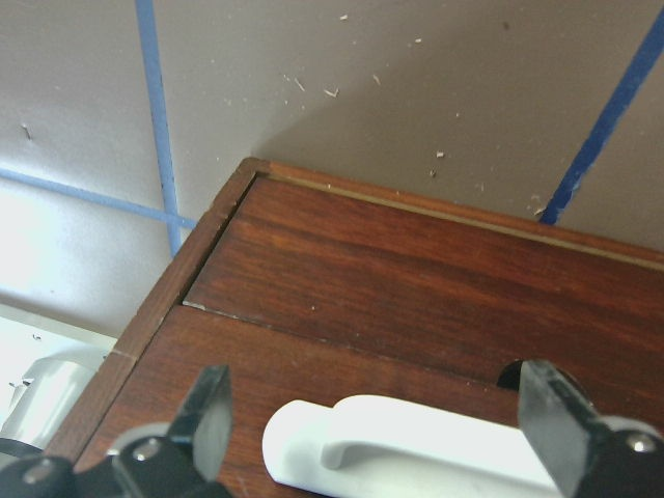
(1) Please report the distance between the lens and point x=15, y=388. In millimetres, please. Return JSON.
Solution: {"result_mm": 562}
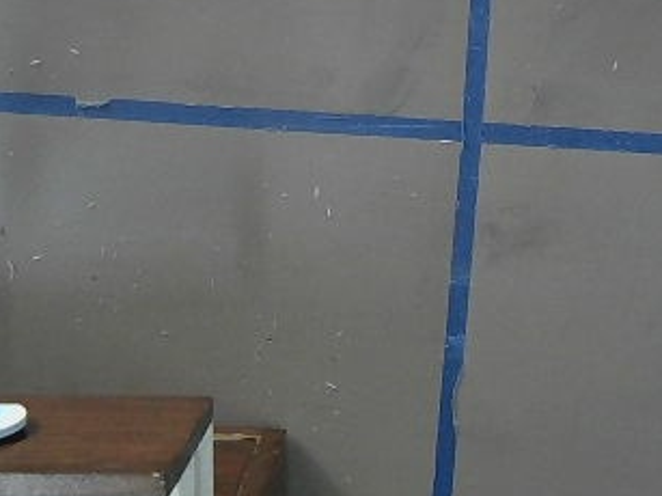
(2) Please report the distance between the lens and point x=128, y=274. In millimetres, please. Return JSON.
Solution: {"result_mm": 496}
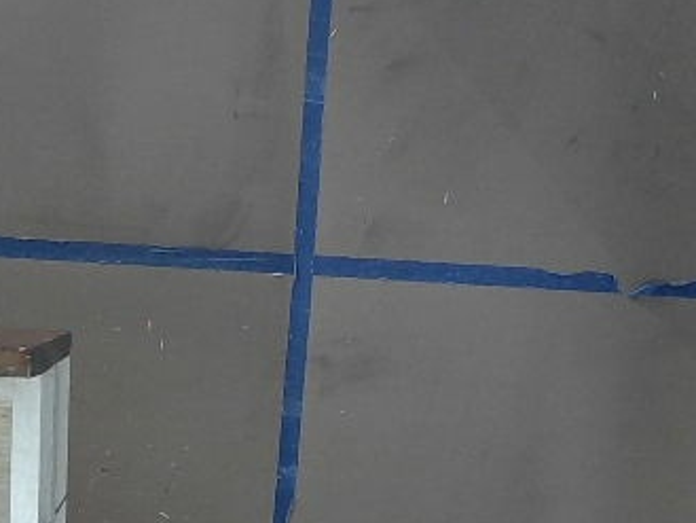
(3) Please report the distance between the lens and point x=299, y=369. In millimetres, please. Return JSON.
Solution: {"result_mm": 479}
